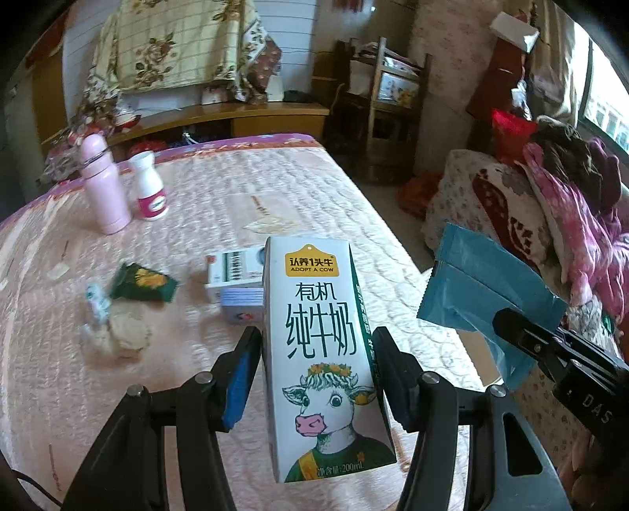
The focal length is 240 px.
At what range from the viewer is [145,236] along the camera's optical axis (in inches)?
11.79

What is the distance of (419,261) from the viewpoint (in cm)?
97.9

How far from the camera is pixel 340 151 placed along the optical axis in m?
1.507

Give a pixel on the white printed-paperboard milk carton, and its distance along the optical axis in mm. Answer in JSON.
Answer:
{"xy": [322, 353], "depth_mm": 90}

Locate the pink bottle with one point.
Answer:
(104,184)

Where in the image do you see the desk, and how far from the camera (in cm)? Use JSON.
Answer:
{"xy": [196, 196], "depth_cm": 37.6}

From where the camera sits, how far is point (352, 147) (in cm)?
133.9

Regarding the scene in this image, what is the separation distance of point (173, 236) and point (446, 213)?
92.1cm

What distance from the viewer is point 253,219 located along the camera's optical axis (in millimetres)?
345

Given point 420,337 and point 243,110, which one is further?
point 243,110

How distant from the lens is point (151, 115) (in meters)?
1.054

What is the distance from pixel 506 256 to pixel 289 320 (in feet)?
0.498

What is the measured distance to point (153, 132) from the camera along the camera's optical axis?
0.941 m

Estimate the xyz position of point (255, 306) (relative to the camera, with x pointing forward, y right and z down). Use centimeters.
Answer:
(19.9, -4.9, 3.2)

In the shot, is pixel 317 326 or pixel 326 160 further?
pixel 326 160

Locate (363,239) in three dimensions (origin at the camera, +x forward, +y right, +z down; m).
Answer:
(0.341, 0.073, -0.043)

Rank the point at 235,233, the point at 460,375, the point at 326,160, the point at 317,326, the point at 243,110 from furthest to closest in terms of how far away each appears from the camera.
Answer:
the point at 243,110 > the point at 326,160 > the point at 235,233 > the point at 460,375 > the point at 317,326

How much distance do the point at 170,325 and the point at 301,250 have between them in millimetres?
188

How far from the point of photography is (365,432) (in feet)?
0.241

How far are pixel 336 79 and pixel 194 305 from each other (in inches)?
66.74
